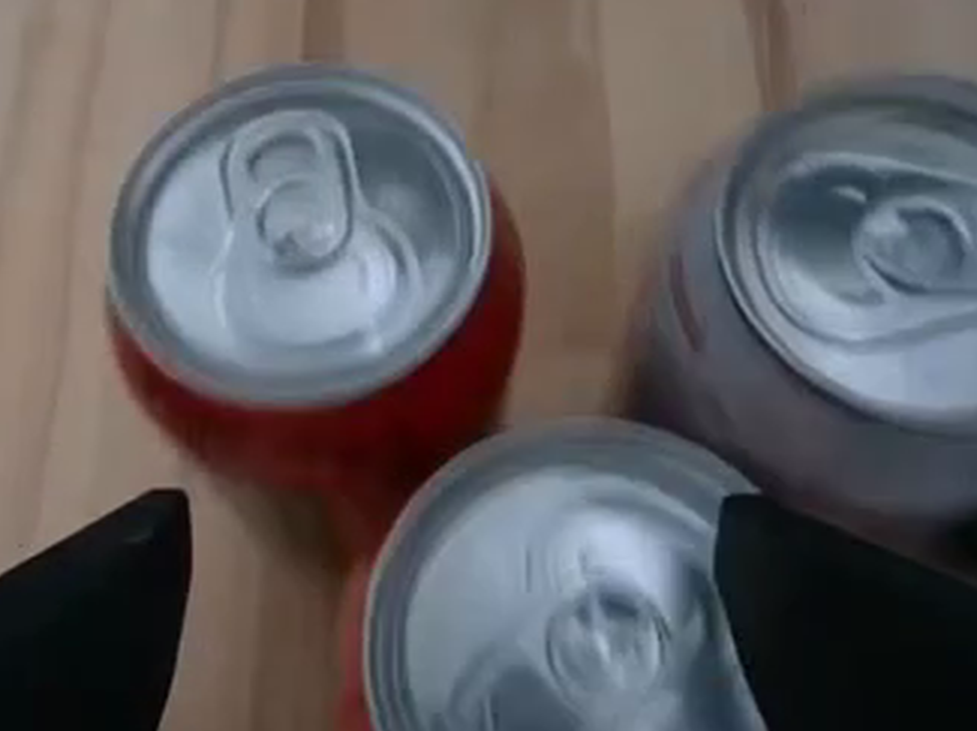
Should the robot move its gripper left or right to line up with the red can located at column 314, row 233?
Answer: Left
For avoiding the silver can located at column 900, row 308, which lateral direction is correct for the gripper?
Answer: Left
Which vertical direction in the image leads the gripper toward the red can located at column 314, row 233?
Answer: Up
